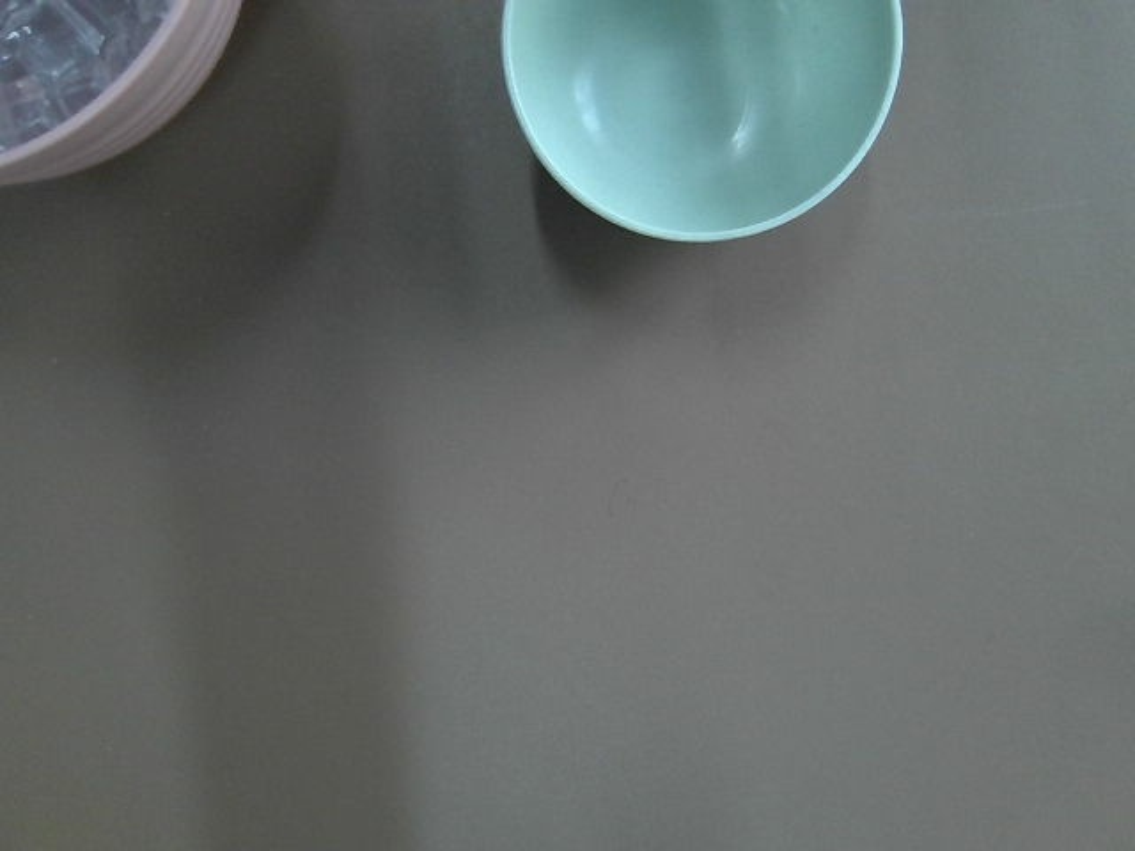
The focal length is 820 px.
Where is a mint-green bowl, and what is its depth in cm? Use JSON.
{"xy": [696, 119], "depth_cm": 33.0}
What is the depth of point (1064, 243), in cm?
34.2
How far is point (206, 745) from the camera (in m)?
0.348
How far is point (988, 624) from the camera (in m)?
0.352
